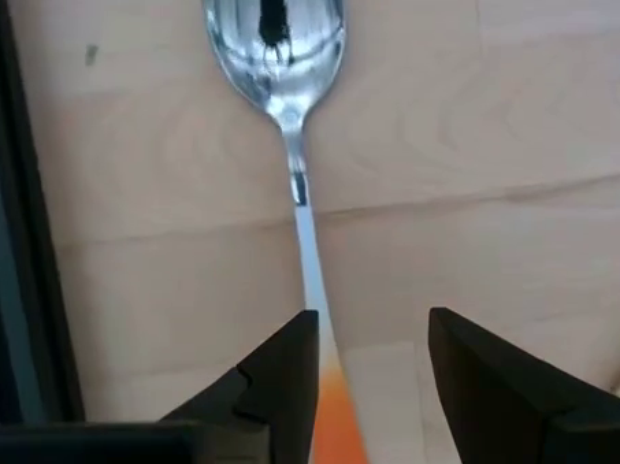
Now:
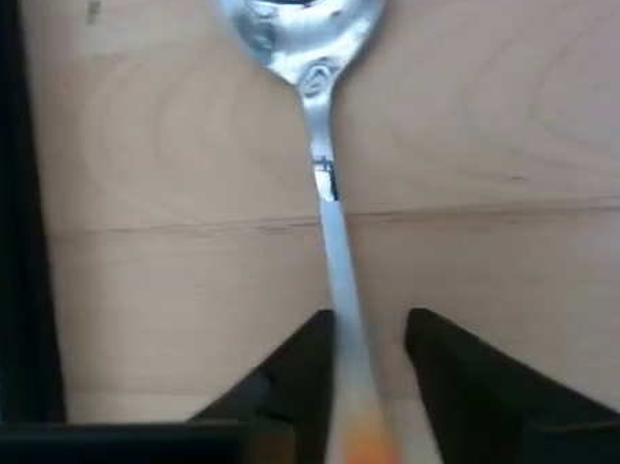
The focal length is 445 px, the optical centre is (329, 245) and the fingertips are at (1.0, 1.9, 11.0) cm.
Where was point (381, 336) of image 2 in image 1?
[342, 310]
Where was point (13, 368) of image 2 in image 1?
[45, 368]
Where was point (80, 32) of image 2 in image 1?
[79, 72]
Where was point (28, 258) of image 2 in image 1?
[45, 271]
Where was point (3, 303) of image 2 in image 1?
[34, 312]
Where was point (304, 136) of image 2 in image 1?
[282, 156]
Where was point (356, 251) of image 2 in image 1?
[322, 244]
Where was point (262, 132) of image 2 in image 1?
[248, 154]
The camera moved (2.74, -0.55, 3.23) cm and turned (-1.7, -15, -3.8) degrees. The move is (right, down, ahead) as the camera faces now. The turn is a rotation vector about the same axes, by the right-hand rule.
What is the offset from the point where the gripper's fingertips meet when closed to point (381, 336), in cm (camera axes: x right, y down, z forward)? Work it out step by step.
Match in image 1: (342, 310)
Lens distortion: small
Corrected for the turn = (342, 310) rotated by (1.7, 15, 3.8) degrees = (458, 304)
Shift in x = 458 - 381 = 77 px
Pixels from centre = 458 - 329 = 129 px
Depth = (focal length * move right - pixels from centre * move ahead) / shift = (445 * 2.74 - 129 * 3.23) / 77 = (1219.3 - 416.67) / 77 = 802.63 / 77 = 10.4 cm
Right of the camera = (x - centre x) * depth / focal length = (381 - 329) * 10.4 / 445 = 1.2 cm
Down from the camera = (y - centre y) * depth / focal length = (336 - 245) * 10.4 / 445 = 2.1 cm
From the fingertips = (right, down, depth) - fingertips = (1.2, 2.1, 10.4) - (1.0, 1.9, 11.0) = (0.2, 0.2, -0.6) cm
Between the fingers? yes
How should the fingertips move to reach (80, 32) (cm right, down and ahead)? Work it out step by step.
Match in image 1: (79, 72)
Lens distortion: small
Corrected for the turn = (79, 72) rotated by (1.7, 15, 3.8) degrees = (224, 63)
Shift in x = 224 - 80 = 144 px
Pixels from centre = 224 - 329 = -105 px
Depth = (focal length * move right - pixels from centre * move ahead) / shift = (445 * 2.74 - (-105) * 3.23) / 144 = (1219.3 - (-339.15)) / 144 = 1558.45 / 144 = 10.8 cm
Right of the camera = (x - centre x) * depth / focal length = (80 - 329) * 10.8 / 445 = -6.0 cm
Down from the camera = (y - centre y) * depth / focal length = (32 - 245) * 10.8 / 445 = -5.2 cm
From the fingertips = (right, down, depth) - fingertips = (-6.0, -5.2, 10.8) - (1.0, 1.9, 11.0) = (-7.0, -7.1, -0.2) cm
Between the fingers? no
